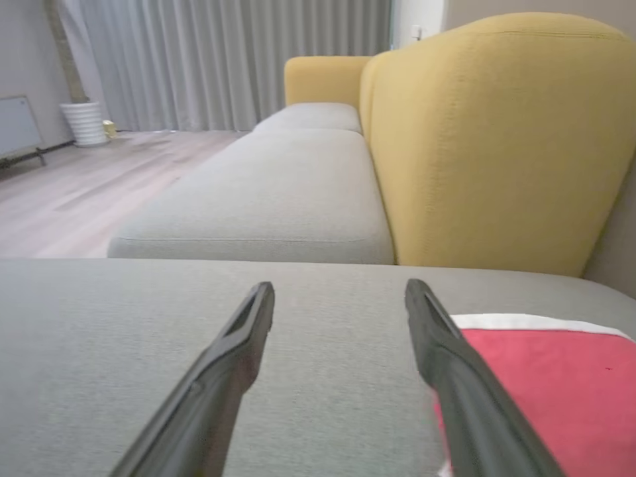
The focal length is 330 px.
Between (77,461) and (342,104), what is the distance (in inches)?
109.65

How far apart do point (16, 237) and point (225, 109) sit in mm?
2671

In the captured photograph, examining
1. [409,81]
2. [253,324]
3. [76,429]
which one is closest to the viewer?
[253,324]

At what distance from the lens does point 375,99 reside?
1302 millimetres

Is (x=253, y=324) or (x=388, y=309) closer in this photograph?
(x=253, y=324)

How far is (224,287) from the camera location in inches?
15.58

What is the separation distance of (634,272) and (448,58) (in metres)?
0.418

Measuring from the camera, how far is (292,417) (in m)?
0.231

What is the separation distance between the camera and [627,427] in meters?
0.143

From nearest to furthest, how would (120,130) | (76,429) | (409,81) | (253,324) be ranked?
(253,324) < (76,429) < (409,81) < (120,130)

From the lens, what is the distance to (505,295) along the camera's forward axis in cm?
37.1

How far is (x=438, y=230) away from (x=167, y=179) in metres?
2.012

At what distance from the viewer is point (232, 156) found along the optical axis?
3.423 feet

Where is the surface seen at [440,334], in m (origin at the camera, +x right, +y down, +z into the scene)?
(0.032, 0.025, 0.082)

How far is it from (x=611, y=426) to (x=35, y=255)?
5.580 feet

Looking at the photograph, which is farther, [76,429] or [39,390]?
[39,390]

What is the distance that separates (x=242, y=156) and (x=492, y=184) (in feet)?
2.472

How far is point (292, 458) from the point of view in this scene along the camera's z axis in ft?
0.673

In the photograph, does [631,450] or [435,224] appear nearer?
[631,450]

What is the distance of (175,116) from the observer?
3.801 meters

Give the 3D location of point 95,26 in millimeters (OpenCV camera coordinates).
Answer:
(-2252, -2139, 3473)

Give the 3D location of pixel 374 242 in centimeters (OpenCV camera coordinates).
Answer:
(10.8, 0.7, 62.0)

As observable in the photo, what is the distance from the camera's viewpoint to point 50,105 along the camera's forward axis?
9.773ft
